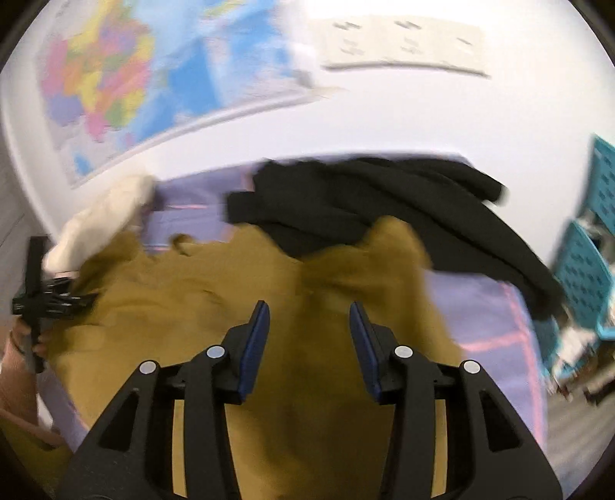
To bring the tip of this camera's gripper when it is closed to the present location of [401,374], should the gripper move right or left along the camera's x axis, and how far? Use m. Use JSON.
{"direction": "right", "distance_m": 0.030}

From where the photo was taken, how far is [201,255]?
0.24 m

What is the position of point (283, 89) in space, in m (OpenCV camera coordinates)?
(-0.037, -0.244, 0.298)

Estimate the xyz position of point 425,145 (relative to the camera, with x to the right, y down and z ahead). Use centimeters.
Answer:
(19.0, -16.8, 31.9)

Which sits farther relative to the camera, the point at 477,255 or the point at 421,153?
the point at 421,153

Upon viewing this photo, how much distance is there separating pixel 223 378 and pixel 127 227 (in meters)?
0.41

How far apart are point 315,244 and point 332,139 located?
8.07 inches

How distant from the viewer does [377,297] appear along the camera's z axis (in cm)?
17.6

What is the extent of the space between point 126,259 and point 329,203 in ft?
0.95

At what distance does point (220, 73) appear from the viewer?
28.2 cm

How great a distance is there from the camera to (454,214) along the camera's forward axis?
190mm

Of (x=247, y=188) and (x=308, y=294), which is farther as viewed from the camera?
(x=247, y=188)

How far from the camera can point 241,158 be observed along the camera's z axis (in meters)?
0.41

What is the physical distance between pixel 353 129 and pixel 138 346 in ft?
1.29

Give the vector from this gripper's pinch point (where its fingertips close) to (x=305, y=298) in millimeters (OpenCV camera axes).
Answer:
(-3, 4, 66)

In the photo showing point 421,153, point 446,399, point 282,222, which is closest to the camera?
point 446,399

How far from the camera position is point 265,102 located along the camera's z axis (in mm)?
319

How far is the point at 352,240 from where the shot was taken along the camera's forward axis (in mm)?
227

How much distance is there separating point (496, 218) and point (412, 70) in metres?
0.23

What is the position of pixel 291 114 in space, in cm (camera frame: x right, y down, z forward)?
(-2.6, -21.4, 33.0)

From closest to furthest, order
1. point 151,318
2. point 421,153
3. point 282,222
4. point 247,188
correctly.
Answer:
point 151,318, point 282,222, point 421,153, point 247,188

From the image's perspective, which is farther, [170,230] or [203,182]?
[203,182]

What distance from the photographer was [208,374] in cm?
6.2

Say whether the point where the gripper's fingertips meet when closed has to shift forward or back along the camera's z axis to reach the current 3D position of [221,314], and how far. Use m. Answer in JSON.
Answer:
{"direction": "forward", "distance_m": 0.051}

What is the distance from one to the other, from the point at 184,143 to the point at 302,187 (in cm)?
29.6

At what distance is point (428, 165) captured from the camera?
29.9 centimetres

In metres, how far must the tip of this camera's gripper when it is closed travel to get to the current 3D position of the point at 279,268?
0.10
